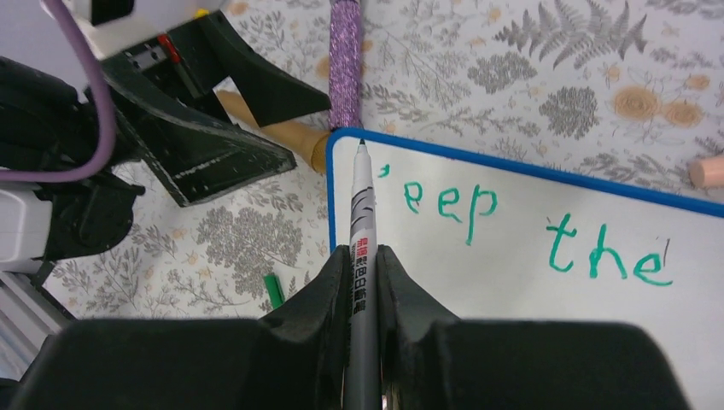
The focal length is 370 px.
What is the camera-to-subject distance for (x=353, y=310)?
108 millimetres

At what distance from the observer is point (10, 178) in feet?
0.795

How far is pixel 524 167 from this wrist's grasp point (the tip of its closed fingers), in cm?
11.5

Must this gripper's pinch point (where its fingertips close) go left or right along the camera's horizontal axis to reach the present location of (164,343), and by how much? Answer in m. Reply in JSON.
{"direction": "left", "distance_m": 0.017}

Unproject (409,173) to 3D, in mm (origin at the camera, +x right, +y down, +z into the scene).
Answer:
(29, -23, 244)

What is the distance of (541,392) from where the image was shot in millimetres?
29

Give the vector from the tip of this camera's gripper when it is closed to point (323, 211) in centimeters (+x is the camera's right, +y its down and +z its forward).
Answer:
(-4.9, -1.6, 28.8)

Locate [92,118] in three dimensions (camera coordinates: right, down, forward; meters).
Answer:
(-0.202, -0.067, 0.271)

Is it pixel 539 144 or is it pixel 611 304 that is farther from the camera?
pixel 539 144

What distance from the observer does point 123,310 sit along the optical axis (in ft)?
1.565

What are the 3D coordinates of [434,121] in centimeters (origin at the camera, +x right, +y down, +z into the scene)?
(8.0, -10.2, 43.2)

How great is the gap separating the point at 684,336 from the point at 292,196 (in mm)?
378

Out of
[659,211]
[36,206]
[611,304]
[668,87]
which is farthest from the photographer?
[668,87]

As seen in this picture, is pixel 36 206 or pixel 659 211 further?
pixel 36 206

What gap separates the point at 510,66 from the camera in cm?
42.5

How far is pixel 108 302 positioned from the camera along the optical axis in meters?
0.488

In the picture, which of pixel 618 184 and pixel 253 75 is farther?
pixel 253 75

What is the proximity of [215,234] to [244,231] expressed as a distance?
0.141 feet

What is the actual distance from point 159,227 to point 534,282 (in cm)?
47.3

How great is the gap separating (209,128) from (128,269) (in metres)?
0.375

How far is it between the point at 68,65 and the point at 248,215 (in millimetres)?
364

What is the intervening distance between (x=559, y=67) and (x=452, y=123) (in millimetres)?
132

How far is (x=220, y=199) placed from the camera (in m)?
0.486

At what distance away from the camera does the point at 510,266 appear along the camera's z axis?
243mm

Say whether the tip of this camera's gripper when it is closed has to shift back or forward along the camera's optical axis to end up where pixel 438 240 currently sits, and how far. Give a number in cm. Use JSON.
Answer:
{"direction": "forward", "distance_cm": 11.0}

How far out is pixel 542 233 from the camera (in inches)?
8.70

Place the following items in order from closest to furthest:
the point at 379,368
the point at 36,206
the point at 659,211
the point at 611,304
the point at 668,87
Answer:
the point at 379,368
the point at 659,211
the point at 611,304
the point at 36,206
the point at 668,87
